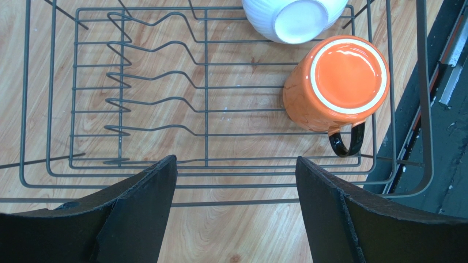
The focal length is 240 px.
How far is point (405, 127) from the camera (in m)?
0.324
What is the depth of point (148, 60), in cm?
32.7
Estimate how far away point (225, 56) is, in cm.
32.8
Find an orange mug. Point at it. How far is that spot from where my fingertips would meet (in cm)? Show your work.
Where the fingertips would meet: at (236, 164), depth ~ 14.9 cm
Orange mug: at (335, 90), depth ~ 21.3 cm
Ahead = object depth - fingertip depth = 21.3 - 14.9 = 6.4 cm
Right of the fingertips ~ 8.9 cm
Down from the fingertips ~ -5.8 cm
Straight-line distance = sqrt(ahead**2 + right**2 + down**2) = sqrt(6.4**2 + 8.9**2 + (-5.8)**2) = 12.4 cm
